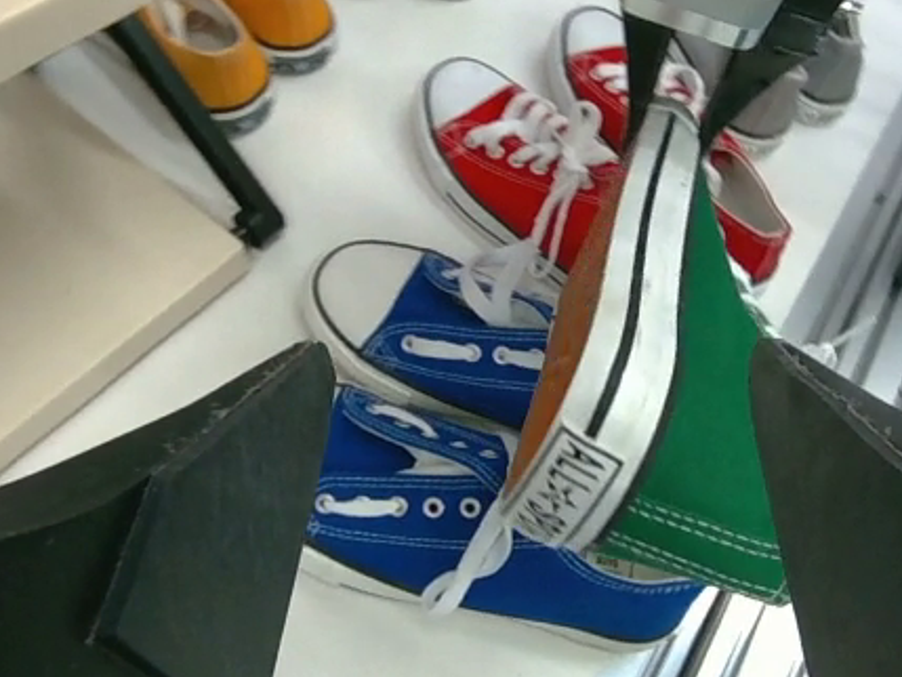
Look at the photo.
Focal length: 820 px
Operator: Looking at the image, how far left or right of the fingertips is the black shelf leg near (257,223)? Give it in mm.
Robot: left by 165 mm
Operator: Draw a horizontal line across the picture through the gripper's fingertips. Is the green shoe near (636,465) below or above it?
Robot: below
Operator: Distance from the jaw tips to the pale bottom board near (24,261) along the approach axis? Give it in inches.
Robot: approx. 7.9 in
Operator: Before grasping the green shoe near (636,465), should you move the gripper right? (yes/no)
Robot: yes
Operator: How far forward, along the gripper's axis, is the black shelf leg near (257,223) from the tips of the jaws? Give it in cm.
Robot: approx. 24.3 cm
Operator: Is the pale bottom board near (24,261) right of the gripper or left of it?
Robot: left
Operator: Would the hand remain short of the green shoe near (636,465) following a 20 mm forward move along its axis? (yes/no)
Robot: no
